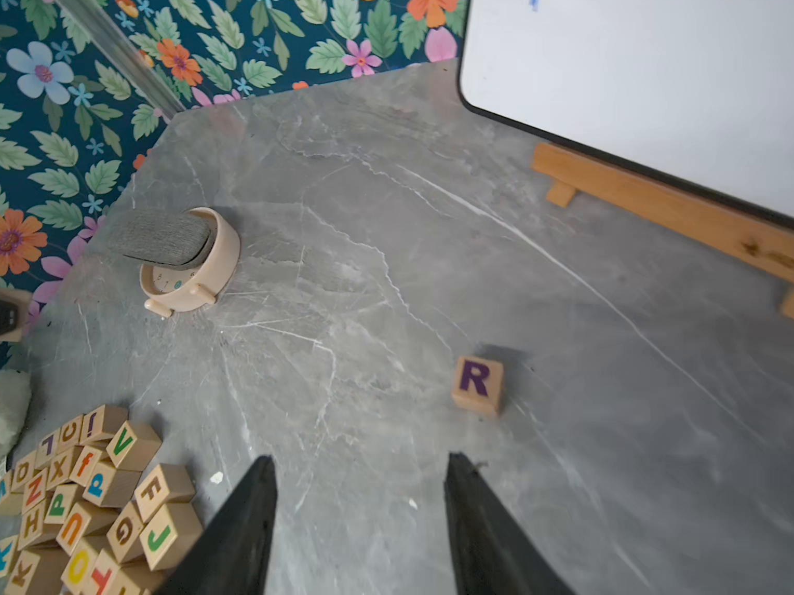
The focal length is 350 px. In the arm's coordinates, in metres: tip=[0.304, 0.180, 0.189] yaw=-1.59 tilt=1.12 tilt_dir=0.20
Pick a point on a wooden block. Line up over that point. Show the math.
Wooden block: pixel (477, 388)
Spot straight below the gripper: (461, 512)
Gap right in the picture ~ 0.026 m
Gap up in the picture ~ 0.064 m
Picture right, in the arm's axes = (cos(yaw), sin(yaw)) = (cos(-1.59), sin(-1.59)) = (-0.019, -1.000)
Picture up, in the arm's axes = (-sin(yaw), cos(yaw)) = (1.000, -0.019)
Move = gap right * picture right + gap up * picture up = 0.026 * (-0.019, -1.000) + 0.064 * (1.000, -0.019) = (0.064, -0.027) m
New position = tip + move = (0.304, 0.180) + (0.064, -0.027) = (0.368, 0.153) m
Length of the move = sqrt(0.064**2 + (-0.027)**2) = 0.069 m
Lined up before moving (within 0.02 m)? 0.069 >= 0.02, so no
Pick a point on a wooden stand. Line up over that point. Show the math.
Wooden stand: pixel (737, 232)
Spot straight below the gripper: (461, 512)
Gap right in the picture ~ 0.181 m
Gap up in the picture ~ 0.120 m
Picture right, in the arm's axes = (cos(yaw), sin(yaw)) = (cos(-1.59), sin(-1.59)) = (-0.019, -1.000)
Picture up, in the arm's axes = (-sin(yaw), cos(yaw)) = (1.000, -0.019)
Move = gap right * picture right + gap up * picture up = 0.181 * (-0.019, -1.000) + 0.120 * (1.000, -0.019) = (0.117, -0.183) m
New position = tip + move = (0.304, 0.180) + (0.117, -0.183) = (0.421, -0.003) m
Length of the move = sqrt(0.117**2 + (-0.183)**2) = 0.217 m
Lined up before moving (within 0.02 m)? 0.217 >= 0.02, so no
